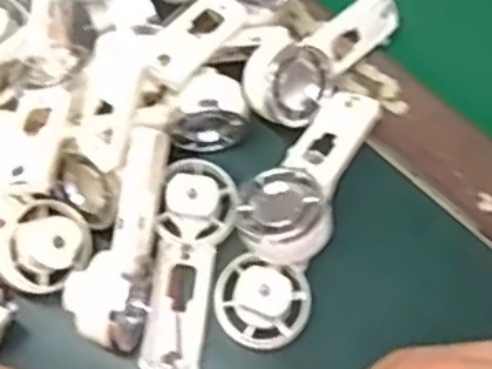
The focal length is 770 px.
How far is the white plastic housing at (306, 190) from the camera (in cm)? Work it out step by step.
Edges: (342, 91), (269, 262)
Actual size ~ 8.3 cm
Apparent size = sqrt((342 - 269)**2 + (262 - 91)**2) = 186 px
Distance = focal length * actual size / apparent size = 770 * 8.3 / 186 = 34.4 cm
